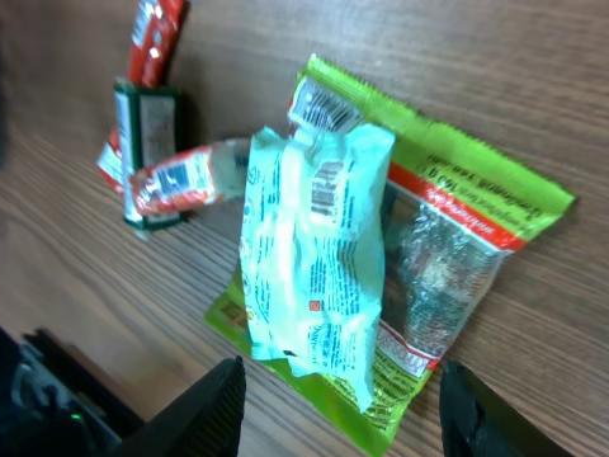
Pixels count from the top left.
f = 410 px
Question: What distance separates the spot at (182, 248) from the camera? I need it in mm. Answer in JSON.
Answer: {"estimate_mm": 320}

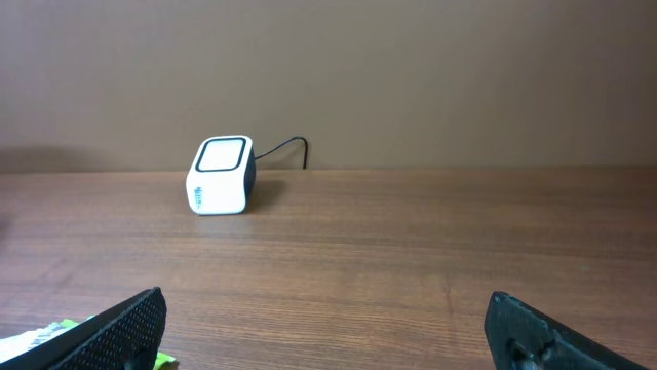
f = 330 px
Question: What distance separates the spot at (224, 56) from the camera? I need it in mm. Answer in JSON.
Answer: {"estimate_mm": 569}

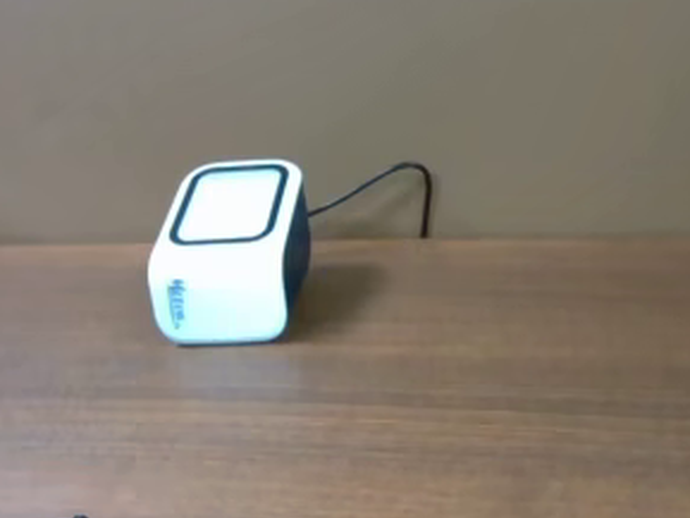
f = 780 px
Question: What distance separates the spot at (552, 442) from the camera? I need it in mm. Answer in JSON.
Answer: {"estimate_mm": 380}

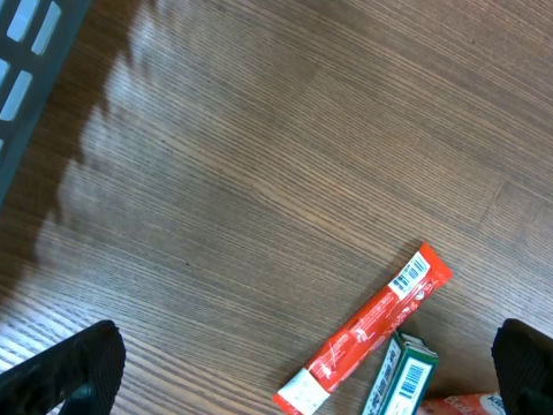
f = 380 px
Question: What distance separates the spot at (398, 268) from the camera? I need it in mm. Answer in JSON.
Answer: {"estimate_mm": 267}

